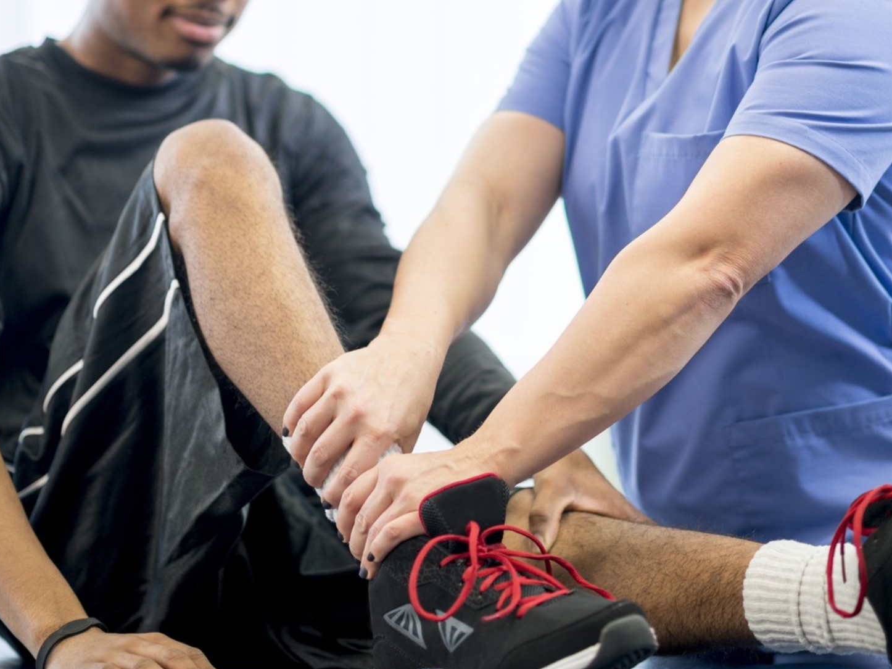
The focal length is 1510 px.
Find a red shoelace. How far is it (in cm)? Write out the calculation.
Position in the image: (497, 573)
Opposite edges: (413, 568), (615, 598)
Size in pixels = sqrt((615 - 413)**2 + (598 - 568)**2) = 204 px
Actual size ~ 14.6 cm
Depth = focal length * actual size / size in pixels = 1510 * 14.6 / 204 = 108.1 cm
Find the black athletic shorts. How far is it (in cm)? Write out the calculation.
Position in the image: (179, 479)
Opposite edges: (80, 286), (277, 667)
Size in pixels = sqrt((277 - 80)**2 + (667 - 286)**2) = 429 px
Actual size ~ 37.4 cm
Depth = focal length * actual size / size in pixels = 1510 * 37.4 / 429 = 131.6 cm
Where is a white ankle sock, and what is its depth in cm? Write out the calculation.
Position in the image: (806, 603)
Opposite edges: (746, 567), (884, 650)
Size in pixels = sqrt((884 - 746)**2 + (650 - 567)**2) = 161 px
Actual size ~ 12.2 cm
Depth = focal length * actual size / size in pixels = 1510 * 12.2 / 161 = 114.4 cm
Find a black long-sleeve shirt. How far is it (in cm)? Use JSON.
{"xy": [62, 207], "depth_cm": 159.8}
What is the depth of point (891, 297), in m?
1.37
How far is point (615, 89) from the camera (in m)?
1.48
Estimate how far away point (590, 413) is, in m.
1.13
